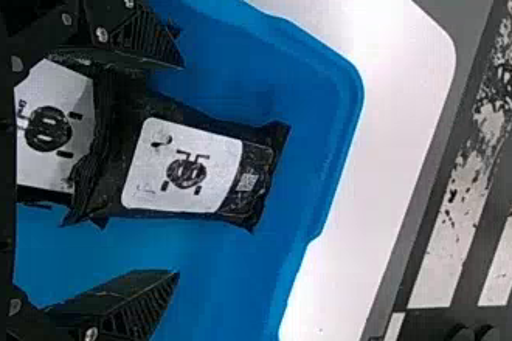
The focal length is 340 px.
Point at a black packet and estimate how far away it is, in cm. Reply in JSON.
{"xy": [177, 165], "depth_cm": 19.4}
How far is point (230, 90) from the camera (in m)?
0.26
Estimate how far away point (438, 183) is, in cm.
165.6
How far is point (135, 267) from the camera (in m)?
0.25
